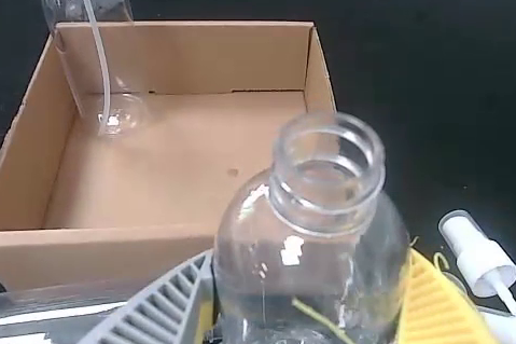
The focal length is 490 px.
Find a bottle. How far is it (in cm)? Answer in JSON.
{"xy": [100, 60], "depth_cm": 26.3}
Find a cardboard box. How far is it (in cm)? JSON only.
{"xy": [79, 206], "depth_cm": 27.3}
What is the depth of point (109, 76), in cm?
27.8
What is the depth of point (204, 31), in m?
0.294
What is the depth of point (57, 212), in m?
0.269
